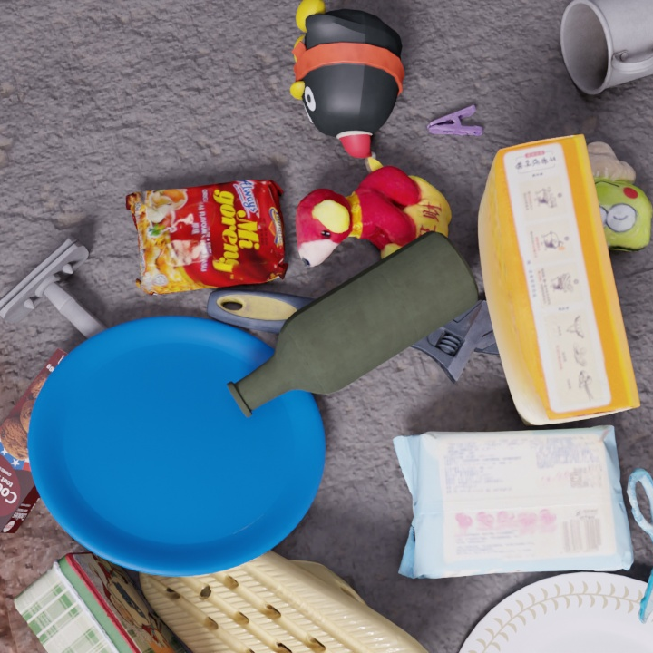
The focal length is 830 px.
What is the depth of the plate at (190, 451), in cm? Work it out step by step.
Opposite edges: (26, 442), (325, 442)
Actual size ≈ 23.2 cm
Apparent size = 325 − 26 = 299 px
Depth = focal length × actual size / apparent size = 830 × 23.2 / 299 = 64.4 cm
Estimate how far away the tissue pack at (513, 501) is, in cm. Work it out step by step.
Opposite edges: (404, 546), (631, 537)
Actual size ≈ 17.8 cm
Apparent size = √((631 − 404)² + (546 − 537)²) = 227 px
Depth = focal length × actual size / apparent size = 830 × 17.8 / 227 = 65.1 cm
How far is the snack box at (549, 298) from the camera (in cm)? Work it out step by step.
Opposite edges: (520, 143), (579, 421)
Actual size ≈ 21.6 cm
Apparent size = √((579 − 520)² + (421 − 143)²) = 284 px
Depth = focal length × actual size / apparent size = 830 × 21.6 / 284 = 63.1 cm
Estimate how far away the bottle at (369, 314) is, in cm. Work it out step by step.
Opposite edges: (235, 401), (465, 261)
Actual size ≈ 21.3 cm
Apparent size = √((465 − 235)² + (401 − 261)²) = 269 px
Depth = focal length × actual size / apparent size = 830 × 21.3 / 269 = 65.7 cm
